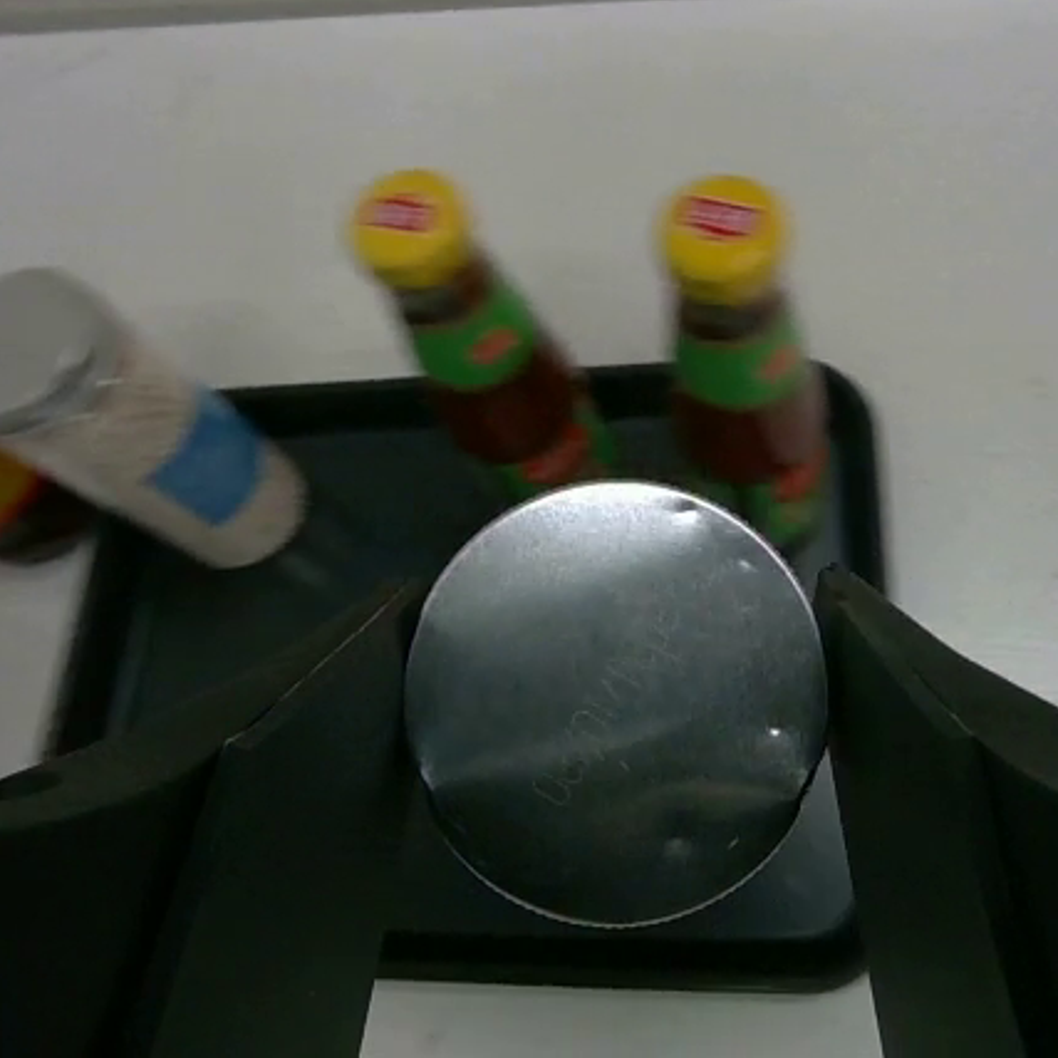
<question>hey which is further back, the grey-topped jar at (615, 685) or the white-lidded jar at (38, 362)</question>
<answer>white-lidded jar</answer>
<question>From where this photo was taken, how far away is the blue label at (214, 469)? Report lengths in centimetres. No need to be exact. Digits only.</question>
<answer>38</answer>
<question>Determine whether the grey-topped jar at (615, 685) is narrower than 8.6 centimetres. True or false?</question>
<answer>True</answer>
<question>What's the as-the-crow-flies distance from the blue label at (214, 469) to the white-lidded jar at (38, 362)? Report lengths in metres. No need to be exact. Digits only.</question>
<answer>0.08</answer>
